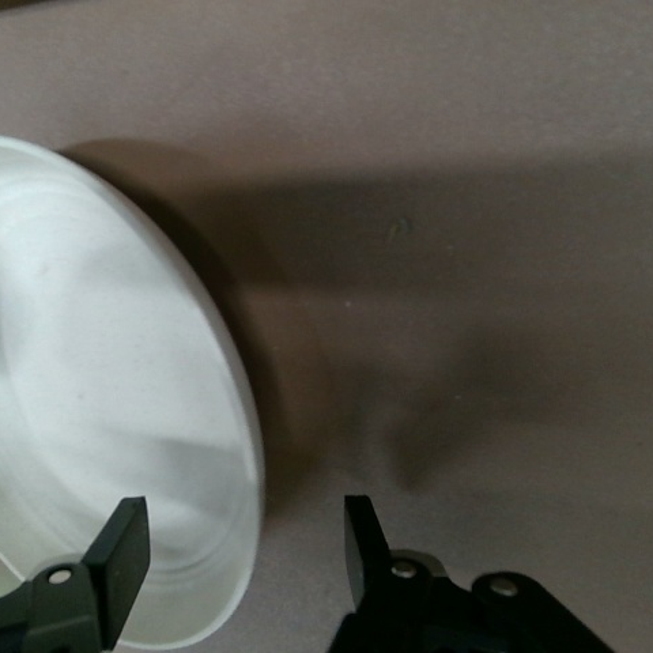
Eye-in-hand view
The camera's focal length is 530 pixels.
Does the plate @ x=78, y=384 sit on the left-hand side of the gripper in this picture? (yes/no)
yes
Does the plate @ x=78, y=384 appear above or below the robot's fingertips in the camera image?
above
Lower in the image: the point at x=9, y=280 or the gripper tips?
the gripper tips
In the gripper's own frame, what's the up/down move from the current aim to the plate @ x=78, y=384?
up: 0.030 meters
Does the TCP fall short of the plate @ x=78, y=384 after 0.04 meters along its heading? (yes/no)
yes
